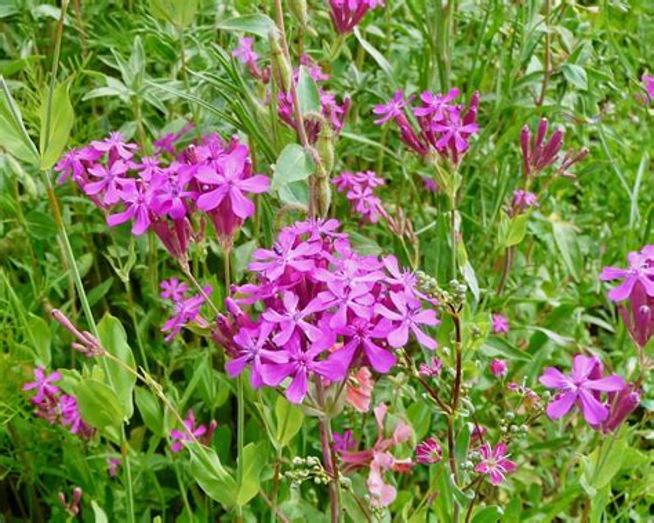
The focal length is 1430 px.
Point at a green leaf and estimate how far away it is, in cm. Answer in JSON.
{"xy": [123, 355], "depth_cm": 35.8}
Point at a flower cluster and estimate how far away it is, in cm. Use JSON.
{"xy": [322, 311], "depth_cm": 30.8}
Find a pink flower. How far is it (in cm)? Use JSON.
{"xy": [381, 460], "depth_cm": 36.7}
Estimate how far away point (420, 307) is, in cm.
31.1
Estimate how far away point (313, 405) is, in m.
0.325
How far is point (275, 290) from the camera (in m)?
0.310
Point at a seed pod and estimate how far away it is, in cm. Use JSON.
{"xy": [279, 64], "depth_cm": 33.1}
